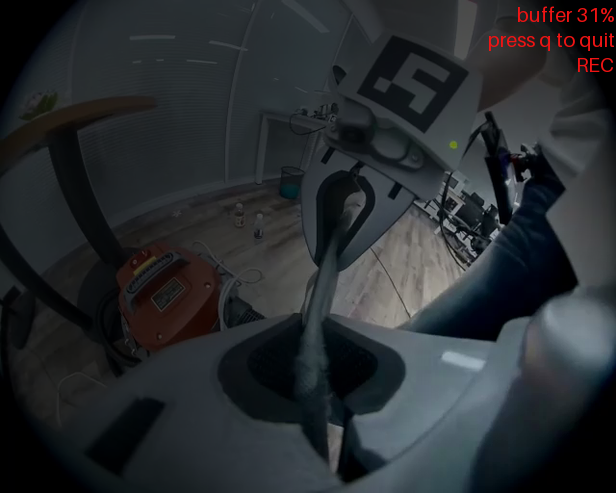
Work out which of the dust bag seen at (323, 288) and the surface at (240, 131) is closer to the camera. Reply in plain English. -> The dust bag seen at (323, 288) is in front.
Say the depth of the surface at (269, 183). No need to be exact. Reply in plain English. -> Depth: 155 cm.
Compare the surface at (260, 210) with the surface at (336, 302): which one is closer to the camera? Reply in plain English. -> Looks like the surface at (336, 302).
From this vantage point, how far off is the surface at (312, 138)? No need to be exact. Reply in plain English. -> Somewhere near 165 cm.
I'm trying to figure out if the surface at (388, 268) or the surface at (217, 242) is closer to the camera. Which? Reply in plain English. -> The surface at (217, 242).
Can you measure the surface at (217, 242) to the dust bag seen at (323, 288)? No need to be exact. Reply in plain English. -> Looks like 90 cm.
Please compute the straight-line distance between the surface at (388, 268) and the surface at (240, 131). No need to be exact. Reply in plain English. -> Approximately 172 cm.
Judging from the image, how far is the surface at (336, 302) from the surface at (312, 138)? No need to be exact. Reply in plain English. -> The distance is about 191 cm.
